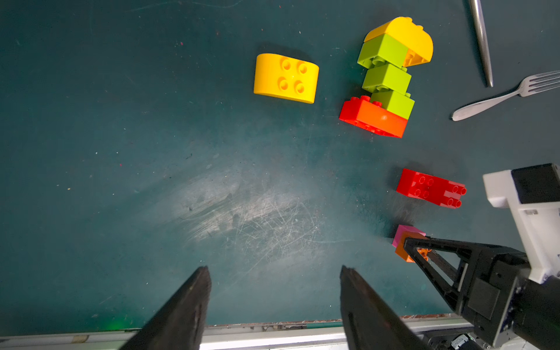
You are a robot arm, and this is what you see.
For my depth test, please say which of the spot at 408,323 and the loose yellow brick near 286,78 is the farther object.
the spot at 408,323

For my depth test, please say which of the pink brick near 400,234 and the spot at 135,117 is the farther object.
the pink brick near 400,234

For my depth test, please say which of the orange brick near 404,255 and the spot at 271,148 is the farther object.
the orange brick near 404,255

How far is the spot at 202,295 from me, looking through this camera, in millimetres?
82 mm

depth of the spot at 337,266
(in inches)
10.8 in

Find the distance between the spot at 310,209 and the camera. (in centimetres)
24.0 cm

